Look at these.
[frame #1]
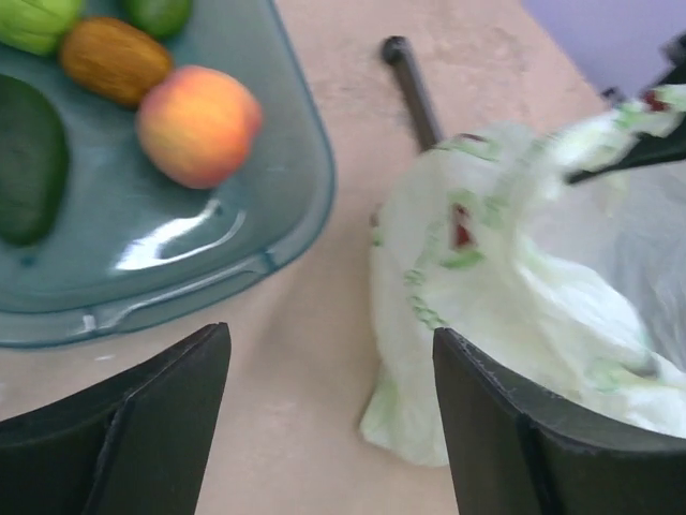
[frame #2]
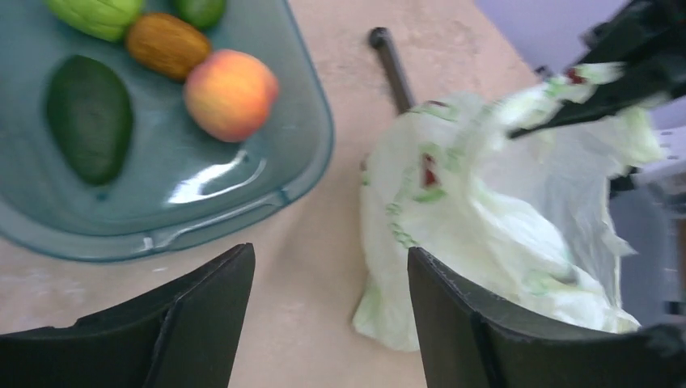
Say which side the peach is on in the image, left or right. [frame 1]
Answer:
Left.
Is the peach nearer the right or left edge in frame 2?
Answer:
Left.
